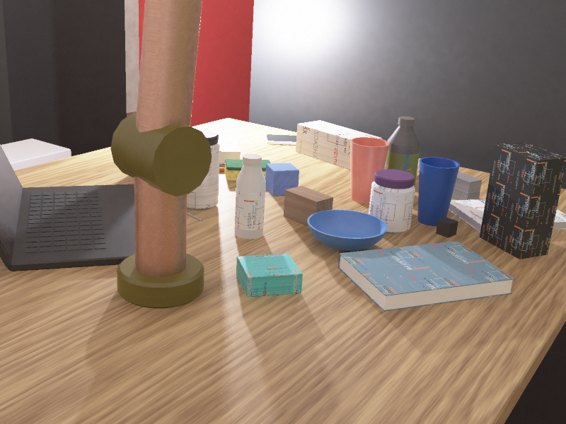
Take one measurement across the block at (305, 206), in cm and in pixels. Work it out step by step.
Actual size ≈ 6.0 cm
Opposite edges: (300, 223), (312, 189)
Apparent size = √((312 - 300)² + (223 - 189)²) = 36 px
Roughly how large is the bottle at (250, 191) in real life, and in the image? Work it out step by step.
Actual size ≈ 13.4 cm
Opposite edges: (248, 238), (252, 154)
Apparent size = √((252 - 248)² + (238 - 154)²) = 84 px
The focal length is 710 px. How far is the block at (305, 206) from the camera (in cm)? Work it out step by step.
Distance from the camera = focal length × actual size / apparent size = 710 × 6.0 / 36 = 118.3 cm
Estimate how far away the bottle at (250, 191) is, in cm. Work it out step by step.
Distance from the camera = focal length × actual size / apparent size = 710 × 13.4 / 84 = 113.3 cm
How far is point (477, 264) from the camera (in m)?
1.022
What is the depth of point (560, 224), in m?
1.248
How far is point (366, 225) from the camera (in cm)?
115.9
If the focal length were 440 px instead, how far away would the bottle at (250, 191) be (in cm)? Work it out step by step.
Distance from the camera = focal length × actual size / apparent size = 440 × 13.4 / 84 = 70.2 cm
